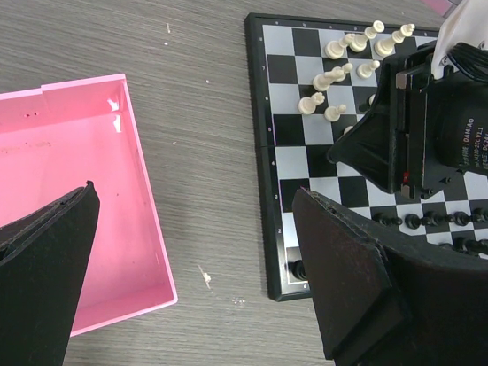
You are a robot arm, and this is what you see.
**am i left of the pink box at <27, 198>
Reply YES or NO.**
NO

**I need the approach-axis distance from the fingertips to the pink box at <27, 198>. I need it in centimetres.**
Estimated 7.8cm.

